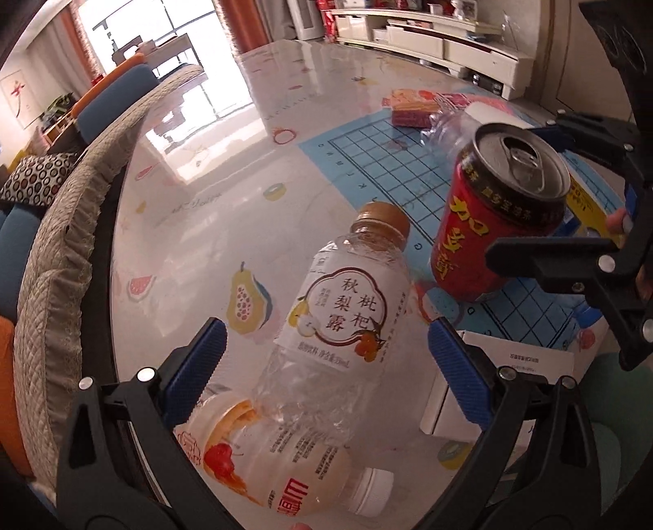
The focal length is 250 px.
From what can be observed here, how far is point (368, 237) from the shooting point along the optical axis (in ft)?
0.463

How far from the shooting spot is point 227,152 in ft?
1.068

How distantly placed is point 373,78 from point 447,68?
1538 millimetres

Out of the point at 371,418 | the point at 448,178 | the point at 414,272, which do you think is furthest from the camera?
the point at 448,178

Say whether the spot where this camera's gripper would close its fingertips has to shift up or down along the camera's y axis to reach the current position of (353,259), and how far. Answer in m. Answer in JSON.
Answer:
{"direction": "up", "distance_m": 0.032}

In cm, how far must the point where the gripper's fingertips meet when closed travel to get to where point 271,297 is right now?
8.0

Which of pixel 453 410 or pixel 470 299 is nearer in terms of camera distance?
pixel 453 410

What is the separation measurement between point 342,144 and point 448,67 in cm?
170.1

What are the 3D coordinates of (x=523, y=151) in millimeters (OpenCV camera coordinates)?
(93, -49, 85)

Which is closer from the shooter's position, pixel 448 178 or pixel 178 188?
pixel 448 178

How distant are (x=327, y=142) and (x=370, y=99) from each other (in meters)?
0.132

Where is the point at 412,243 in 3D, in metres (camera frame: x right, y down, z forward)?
(0.068, -0.009, 0.198)

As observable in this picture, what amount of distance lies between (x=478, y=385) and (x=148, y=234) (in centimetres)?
36.4

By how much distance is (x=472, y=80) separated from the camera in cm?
116.7

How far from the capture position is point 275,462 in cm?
8.3

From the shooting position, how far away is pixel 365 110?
0.317 metres

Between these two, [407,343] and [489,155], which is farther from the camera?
[407,343]

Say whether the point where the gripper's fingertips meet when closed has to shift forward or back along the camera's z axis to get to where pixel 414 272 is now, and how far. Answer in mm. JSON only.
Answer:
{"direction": "forward", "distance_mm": 55}

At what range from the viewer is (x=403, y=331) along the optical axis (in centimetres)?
16.4

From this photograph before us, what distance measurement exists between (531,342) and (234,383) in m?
0.229

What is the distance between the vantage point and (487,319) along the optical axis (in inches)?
6.06

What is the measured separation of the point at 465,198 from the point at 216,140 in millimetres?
393

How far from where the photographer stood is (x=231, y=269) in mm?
218

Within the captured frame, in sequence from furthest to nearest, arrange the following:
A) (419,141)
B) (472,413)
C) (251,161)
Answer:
(251,161) → (419,141) → (472,413)

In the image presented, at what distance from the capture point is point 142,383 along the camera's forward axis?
2.21 inches

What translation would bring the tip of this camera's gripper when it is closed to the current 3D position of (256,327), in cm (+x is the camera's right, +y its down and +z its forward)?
(-5.6, 2.2, 5.5)

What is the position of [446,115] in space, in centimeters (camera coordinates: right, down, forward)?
(11.5, -13.6, 19.8)
